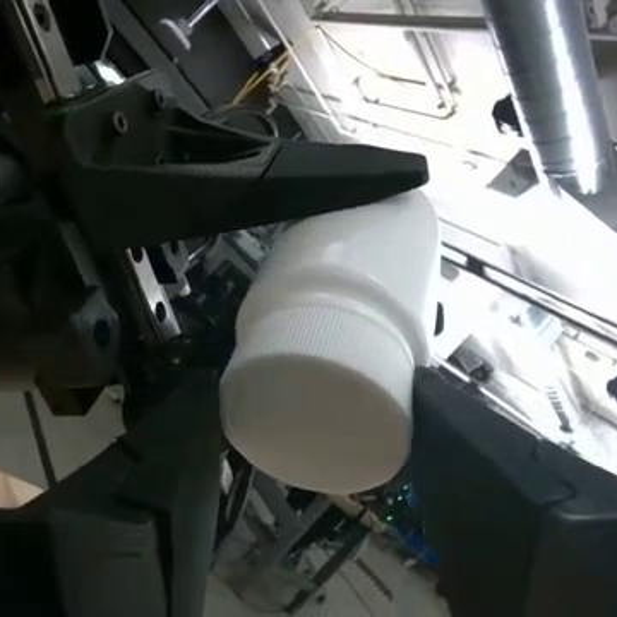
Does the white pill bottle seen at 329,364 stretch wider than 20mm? Yes
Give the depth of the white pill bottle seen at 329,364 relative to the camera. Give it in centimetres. Around 8.4cm.
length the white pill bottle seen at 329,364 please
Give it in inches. Maybe 2.1in.
